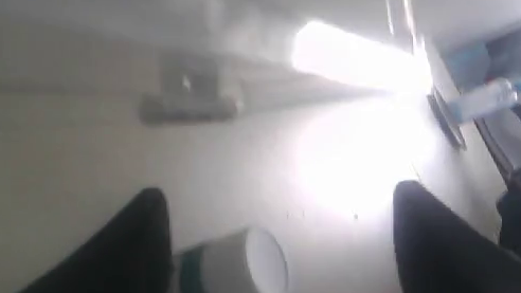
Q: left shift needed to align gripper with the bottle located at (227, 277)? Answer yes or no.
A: Yes.
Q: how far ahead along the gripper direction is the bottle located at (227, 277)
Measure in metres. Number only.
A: 0.065
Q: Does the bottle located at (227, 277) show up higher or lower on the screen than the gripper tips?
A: Lower.
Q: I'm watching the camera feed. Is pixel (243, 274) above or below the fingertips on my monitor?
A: Below.
